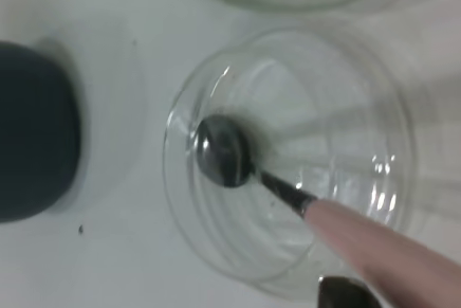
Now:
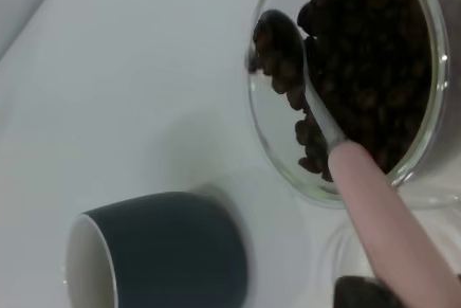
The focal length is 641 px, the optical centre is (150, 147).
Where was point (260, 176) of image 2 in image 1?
[102, 21]
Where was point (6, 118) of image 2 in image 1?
out of view
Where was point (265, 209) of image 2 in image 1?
[105, 63]
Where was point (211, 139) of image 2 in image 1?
out of view
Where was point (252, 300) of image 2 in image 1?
[83, 176]
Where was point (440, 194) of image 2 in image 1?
[304, 24]
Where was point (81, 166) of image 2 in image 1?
out of view
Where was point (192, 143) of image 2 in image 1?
out of view
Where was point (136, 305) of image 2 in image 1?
out of view
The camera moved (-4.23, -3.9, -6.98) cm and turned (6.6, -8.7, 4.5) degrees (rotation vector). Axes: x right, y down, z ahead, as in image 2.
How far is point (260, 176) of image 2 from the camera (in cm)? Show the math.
In image 1: (102, 21)
Lens distortion: small
Corrected for the turn = (102, 21) rotated by (-6.6, 8.7, -4.5) degrees = (193, 97)
Shift in y = 97 - 176 = -79 px
Pixels from centre = 97 - 147 = -50 px
Depth = (focal length · move down - pixels from centre · move ahead) / shift = (641 · (-3.9) - (-50) · (-6.98)) / (-79) = (-2499.9 - 349) / (-79) = -2848.9 / (-79) = 36.1 cm
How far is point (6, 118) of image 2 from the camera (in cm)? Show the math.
In image 1: out of view, so can't triangulate
Depth ≈ 78.3 cm
